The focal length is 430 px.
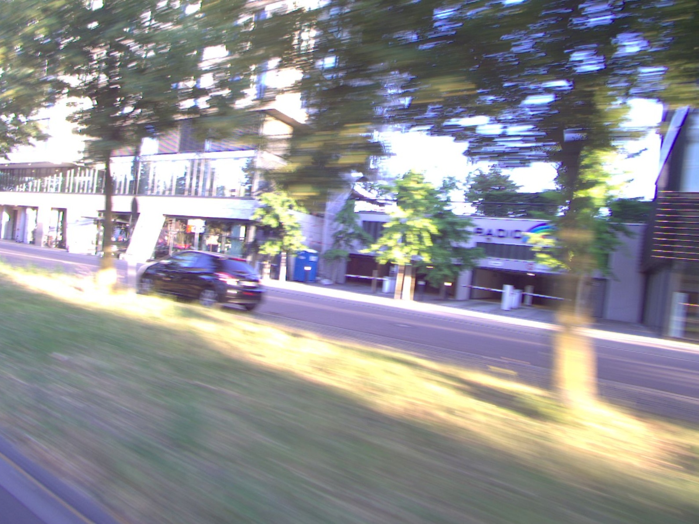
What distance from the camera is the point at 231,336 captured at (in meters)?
7.39

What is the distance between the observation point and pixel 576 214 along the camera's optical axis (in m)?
5.04

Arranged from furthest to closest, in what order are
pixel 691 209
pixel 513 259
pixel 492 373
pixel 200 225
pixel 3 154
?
pixel 513 259 > pixel 200 225 > pixel 3 154 > pixel 691 209 > pixel 492 373

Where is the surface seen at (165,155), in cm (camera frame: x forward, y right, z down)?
(3066, -1306, -725)

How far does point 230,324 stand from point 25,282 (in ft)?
23.7

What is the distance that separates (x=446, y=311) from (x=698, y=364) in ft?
29.0

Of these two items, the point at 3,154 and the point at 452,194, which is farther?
the point at 452,194

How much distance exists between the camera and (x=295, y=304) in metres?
15.3

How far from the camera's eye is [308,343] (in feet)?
24.5

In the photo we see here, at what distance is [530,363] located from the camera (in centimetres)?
894

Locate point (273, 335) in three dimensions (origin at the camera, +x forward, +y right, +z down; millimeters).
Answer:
(8016, -1420, 1320)

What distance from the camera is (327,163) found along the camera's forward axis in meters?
5.73

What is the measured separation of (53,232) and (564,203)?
43.7 metres

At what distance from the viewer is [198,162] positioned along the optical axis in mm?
28424

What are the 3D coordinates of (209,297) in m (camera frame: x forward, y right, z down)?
(10.91, -3.55, 0.86)

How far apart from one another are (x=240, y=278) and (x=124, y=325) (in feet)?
13.0

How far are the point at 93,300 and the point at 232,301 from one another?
10.1 ft

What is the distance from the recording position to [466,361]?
8.22 metres

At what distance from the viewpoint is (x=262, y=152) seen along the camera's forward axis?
5.78 meters

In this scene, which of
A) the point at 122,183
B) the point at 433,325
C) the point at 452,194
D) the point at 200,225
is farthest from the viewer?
the point at 122,183

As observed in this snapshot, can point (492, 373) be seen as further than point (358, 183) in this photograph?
Yes

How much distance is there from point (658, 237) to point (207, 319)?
52.7 feet

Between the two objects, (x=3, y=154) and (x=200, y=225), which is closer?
(x=3, y=154)
